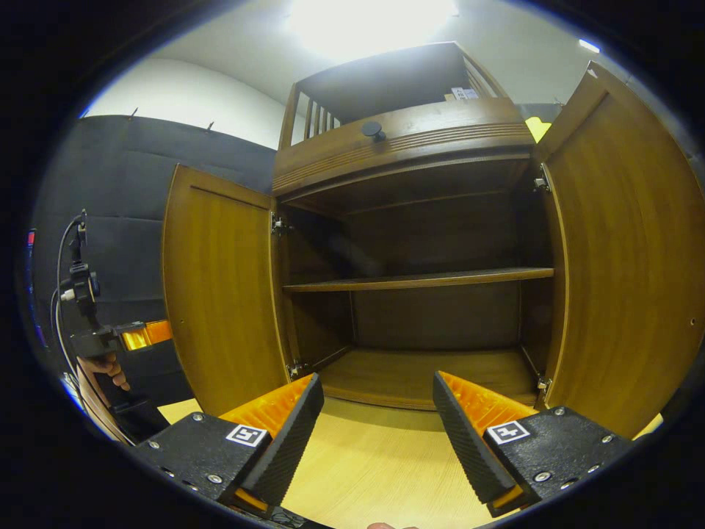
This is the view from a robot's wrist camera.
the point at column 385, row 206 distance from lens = 68.8 cm
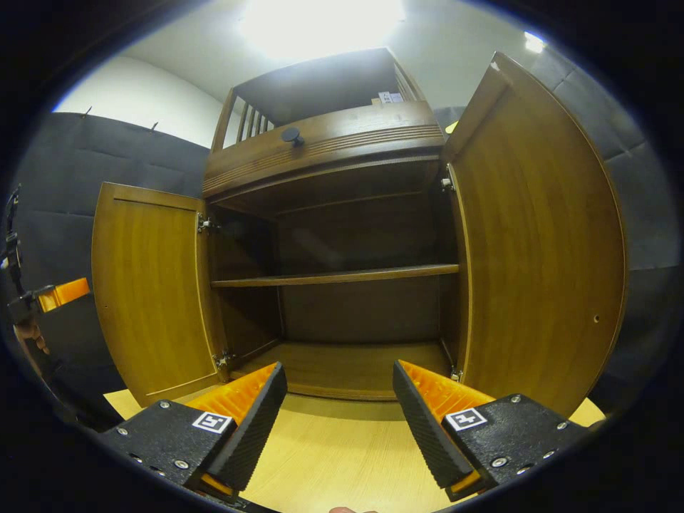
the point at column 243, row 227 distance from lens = 61.1 cm
